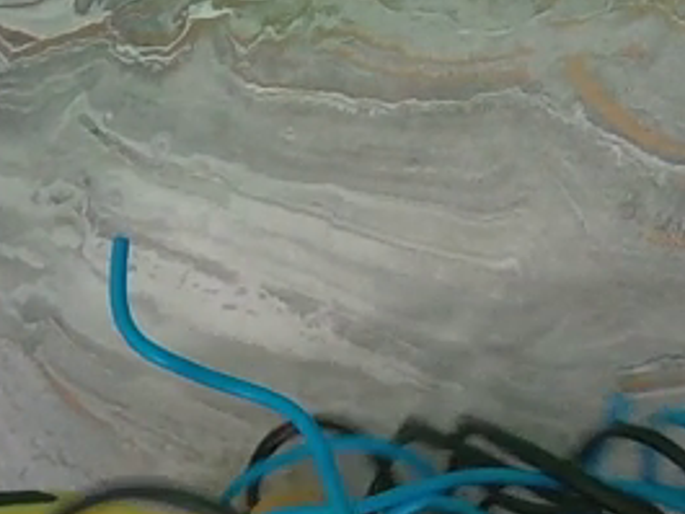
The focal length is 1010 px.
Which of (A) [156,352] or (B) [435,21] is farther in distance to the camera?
(A) [156,352]

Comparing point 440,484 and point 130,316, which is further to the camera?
point 130,316

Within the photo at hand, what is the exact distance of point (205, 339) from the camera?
0.653 feet

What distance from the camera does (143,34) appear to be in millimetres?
211

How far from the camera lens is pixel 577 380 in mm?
154

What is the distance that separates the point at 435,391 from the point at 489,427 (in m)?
0.012

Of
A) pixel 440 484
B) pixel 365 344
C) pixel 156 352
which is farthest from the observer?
pixel 156 352

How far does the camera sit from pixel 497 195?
16.4 centimetres

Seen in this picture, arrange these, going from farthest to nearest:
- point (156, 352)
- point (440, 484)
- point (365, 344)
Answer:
point (156, 352), point (365, 344), point (440, 484)

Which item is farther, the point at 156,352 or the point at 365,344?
the point at 156,352

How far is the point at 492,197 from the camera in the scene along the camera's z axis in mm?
164

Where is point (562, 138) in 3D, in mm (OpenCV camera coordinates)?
(34, -18, 158)

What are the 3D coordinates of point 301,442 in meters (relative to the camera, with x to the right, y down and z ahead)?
(-0.008, 0.034, 0.183)

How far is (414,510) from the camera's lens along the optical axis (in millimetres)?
153

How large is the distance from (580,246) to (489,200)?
0.057 ft

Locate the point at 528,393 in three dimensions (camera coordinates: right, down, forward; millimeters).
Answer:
(30, 22, 159)

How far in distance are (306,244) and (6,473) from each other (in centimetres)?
10.2

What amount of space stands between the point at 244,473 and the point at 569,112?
3.52 inches

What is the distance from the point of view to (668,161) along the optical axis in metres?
0.148

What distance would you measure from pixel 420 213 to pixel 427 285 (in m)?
0.012

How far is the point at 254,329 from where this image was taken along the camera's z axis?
19.2 centimetres

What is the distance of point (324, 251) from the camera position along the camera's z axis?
0.602 ft

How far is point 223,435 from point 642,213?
0.092 metres
